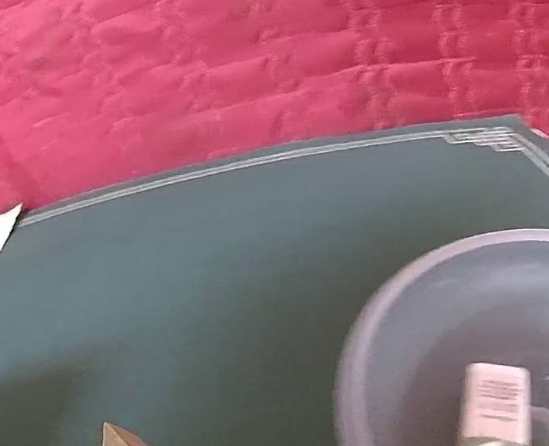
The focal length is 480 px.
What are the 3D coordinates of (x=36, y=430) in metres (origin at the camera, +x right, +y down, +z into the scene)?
(-0.137, 0.119, 0.233)

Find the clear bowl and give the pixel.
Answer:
(404, 317)

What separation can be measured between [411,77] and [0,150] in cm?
50.9

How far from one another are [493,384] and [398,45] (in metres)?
0.417

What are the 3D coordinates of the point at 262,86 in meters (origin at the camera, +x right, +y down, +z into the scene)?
(-0.008, -0.155, 0.527)

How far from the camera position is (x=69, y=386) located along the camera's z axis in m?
0.262

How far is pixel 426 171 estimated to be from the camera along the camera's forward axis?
428 millimetres

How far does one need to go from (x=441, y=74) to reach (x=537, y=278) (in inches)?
13.15

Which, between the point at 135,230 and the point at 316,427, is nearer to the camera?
the point at 316,427

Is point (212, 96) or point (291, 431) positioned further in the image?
point (212, 96)

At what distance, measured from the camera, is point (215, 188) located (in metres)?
0.482

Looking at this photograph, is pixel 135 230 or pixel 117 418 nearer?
pixel 117 418

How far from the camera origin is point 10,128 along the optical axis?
535 millimetres

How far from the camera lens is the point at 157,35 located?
1.642 feet

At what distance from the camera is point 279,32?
1.645 ft

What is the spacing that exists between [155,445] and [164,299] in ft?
0.425

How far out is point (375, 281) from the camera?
0.300 m

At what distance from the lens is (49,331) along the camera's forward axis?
321mm
